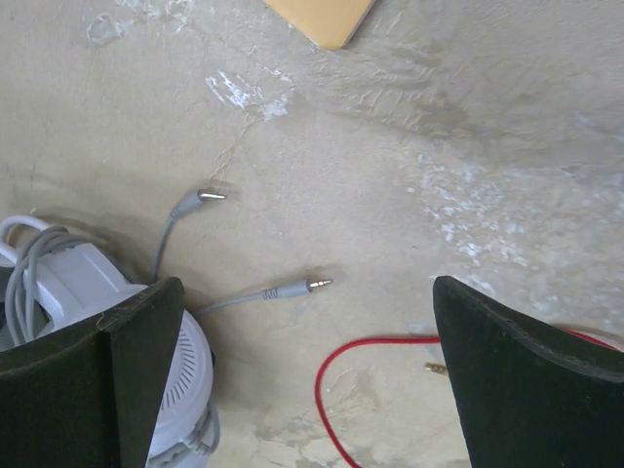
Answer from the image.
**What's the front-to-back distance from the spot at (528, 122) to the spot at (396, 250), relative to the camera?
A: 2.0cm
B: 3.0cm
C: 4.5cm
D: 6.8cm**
C

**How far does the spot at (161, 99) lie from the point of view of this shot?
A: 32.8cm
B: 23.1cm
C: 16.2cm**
B

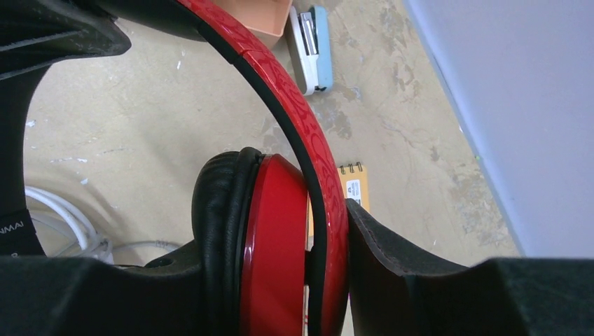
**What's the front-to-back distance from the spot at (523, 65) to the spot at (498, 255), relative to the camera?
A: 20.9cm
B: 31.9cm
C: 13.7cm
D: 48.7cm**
C

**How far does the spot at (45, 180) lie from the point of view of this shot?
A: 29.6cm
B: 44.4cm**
A

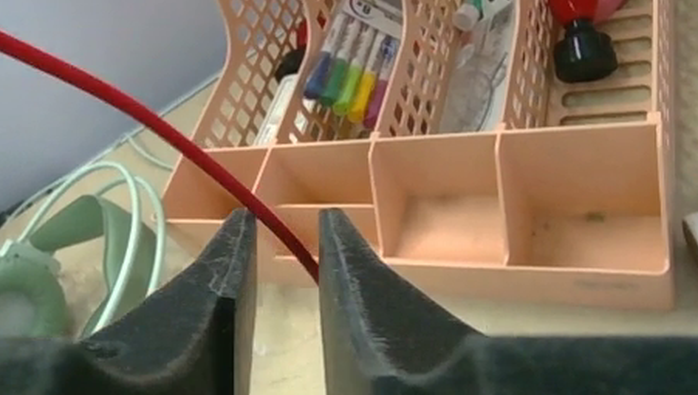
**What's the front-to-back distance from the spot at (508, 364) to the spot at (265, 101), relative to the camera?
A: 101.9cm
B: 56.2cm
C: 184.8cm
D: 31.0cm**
B

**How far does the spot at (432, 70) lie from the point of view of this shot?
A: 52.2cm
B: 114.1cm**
A

